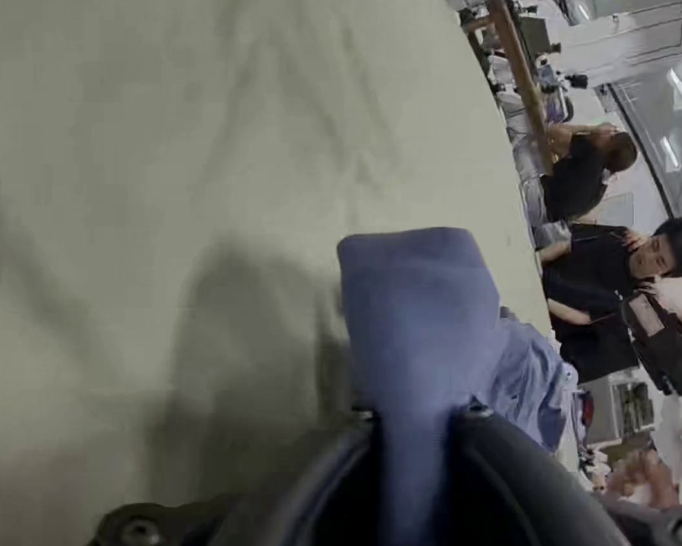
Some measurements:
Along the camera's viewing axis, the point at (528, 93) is 1.39 meters out.
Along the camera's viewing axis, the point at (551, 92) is 1.68 meters out.
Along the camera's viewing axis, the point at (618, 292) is 1.11 meters out.
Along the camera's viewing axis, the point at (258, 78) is 0.16 meters out.
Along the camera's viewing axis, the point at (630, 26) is 3.76 meters out.
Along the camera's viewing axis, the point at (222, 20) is 0.14 meters out.
